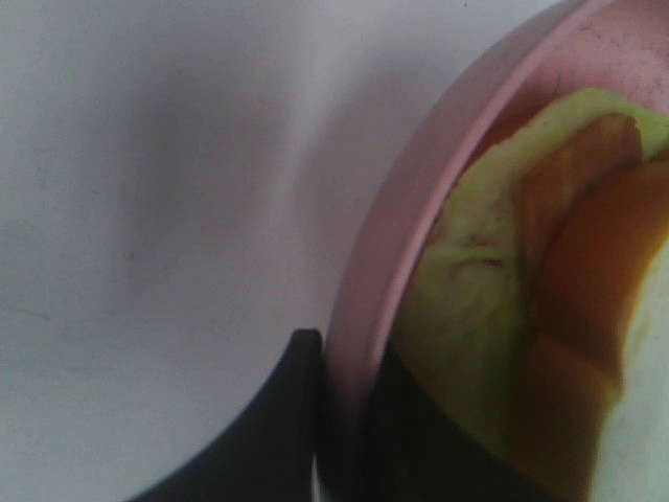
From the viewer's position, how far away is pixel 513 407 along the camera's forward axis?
124 mm

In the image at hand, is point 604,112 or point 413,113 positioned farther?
point 413,113

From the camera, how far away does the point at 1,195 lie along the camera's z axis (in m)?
0.15

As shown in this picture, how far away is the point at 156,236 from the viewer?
180 mm

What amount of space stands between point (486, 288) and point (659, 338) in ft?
0.12

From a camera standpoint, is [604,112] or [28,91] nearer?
[604,112]

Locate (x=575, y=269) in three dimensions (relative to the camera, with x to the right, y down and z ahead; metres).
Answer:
(0.053, 0.009, 0.117)

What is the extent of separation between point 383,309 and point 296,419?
0.075 feet

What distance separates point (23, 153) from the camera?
0.16m

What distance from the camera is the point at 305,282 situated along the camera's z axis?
21.6 centimetres

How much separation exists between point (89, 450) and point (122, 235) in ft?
0.24

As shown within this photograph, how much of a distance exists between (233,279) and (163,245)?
0.03 m

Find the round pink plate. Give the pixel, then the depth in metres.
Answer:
[417, 178], 0.095 metres

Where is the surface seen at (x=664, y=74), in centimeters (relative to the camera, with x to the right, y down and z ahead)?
(9.3, -4.4, 14.9)

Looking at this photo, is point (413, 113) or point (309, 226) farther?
point (413, 113)

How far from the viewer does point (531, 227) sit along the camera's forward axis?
0.400 feet

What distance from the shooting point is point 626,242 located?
11.1 centimetres

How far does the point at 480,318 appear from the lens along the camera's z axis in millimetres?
123

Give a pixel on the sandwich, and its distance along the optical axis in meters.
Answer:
(543, 283), 0.123 meters
